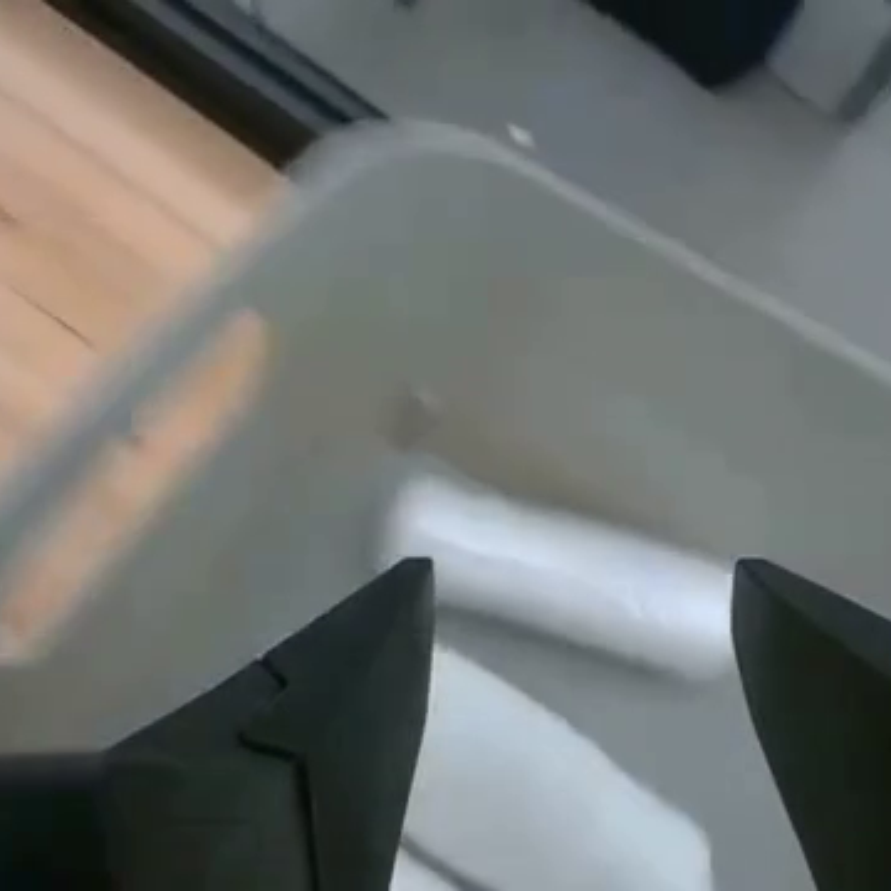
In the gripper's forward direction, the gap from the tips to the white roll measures 6.1 centimetres.
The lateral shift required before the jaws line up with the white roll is 0.4 centimetres left.
